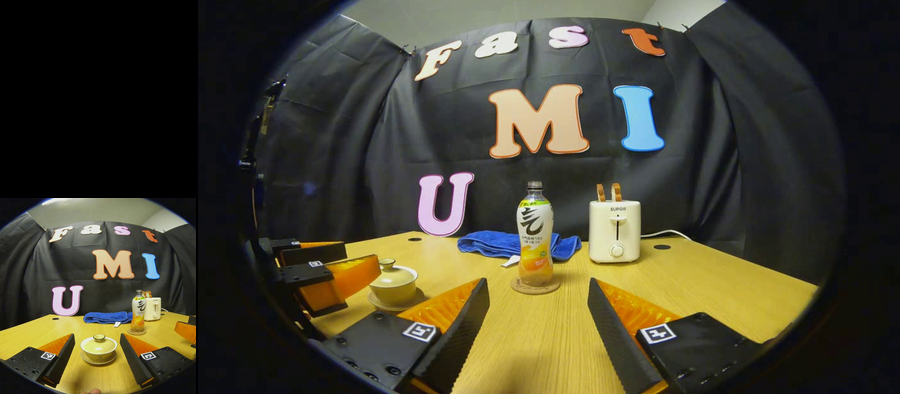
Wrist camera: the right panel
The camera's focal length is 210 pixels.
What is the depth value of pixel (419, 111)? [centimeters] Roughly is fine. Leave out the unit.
81
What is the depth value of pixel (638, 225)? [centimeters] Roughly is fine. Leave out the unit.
47
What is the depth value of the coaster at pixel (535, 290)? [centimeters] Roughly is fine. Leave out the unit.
36
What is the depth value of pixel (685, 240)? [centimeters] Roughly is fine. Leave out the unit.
63
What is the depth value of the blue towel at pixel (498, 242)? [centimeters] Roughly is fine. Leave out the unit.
61
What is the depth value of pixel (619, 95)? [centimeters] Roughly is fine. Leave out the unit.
71
